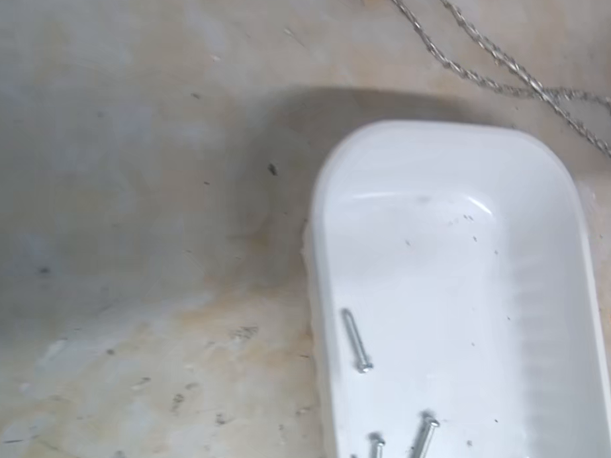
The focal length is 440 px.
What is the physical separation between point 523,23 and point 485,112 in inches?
3.40

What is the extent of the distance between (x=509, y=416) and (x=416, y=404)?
0.229 feet

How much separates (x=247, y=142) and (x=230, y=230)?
0.047 metres

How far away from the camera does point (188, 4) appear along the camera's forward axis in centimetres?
27.2

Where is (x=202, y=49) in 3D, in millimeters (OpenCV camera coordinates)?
(-50, -88, 269)

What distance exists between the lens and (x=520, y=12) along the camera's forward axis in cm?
33.0

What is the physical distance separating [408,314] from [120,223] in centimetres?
15.6

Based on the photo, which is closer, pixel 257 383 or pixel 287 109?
pixel 257 383

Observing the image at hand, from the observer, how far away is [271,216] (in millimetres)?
258

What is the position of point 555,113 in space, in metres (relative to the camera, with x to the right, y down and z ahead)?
(0.195, -0.086, 0.319)

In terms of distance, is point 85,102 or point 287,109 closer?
point 85,102

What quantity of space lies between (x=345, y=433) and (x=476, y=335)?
0.427ft

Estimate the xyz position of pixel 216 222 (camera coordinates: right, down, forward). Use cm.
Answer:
(-4.2, -0.2, 25.1)

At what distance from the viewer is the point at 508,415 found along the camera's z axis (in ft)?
0.854

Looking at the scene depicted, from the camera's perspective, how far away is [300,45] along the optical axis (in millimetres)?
282

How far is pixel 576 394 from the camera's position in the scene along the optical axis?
227 mm

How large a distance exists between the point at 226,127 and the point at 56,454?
163 millimetres

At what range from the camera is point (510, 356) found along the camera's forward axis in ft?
0.883

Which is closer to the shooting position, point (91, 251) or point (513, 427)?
point (91, 251)

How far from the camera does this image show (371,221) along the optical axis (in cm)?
26.8

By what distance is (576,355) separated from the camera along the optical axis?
228 millimetres
